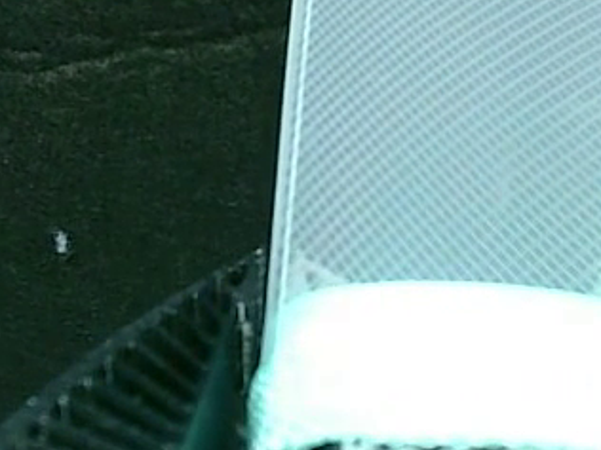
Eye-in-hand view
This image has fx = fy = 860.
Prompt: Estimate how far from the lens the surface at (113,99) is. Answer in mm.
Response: Roughly 237mm.

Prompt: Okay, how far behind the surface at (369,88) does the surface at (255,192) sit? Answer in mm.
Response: Roughly 63mm.

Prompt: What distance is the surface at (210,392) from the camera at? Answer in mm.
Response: Roughly 110mm.

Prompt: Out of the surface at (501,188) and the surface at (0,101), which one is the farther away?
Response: The surface at (0,101).

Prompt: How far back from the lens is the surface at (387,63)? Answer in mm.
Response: Roughly 186mm.

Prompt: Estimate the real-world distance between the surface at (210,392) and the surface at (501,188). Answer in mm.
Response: Roughly 92mm.

